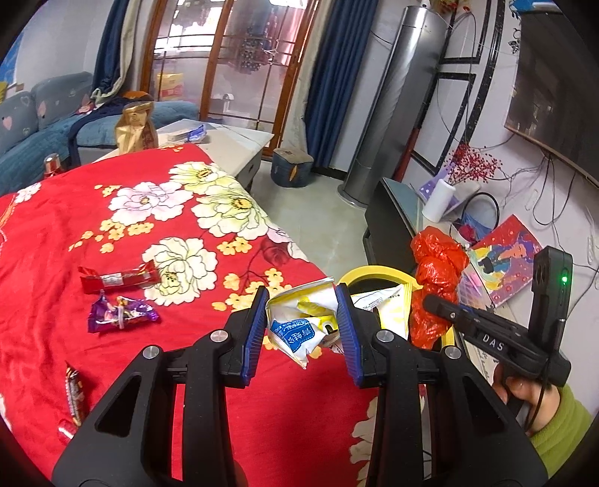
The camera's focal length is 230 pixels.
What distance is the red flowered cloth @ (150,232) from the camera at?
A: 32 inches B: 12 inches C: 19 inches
B
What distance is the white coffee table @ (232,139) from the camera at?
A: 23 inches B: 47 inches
B
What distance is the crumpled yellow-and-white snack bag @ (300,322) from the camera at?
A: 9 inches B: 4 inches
B
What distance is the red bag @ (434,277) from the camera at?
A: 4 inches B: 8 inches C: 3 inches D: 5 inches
B
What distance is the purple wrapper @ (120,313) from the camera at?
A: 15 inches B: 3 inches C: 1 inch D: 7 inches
D
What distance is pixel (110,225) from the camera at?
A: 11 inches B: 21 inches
A
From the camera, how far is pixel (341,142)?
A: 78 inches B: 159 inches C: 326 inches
A
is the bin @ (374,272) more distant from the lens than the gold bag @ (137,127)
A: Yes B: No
B
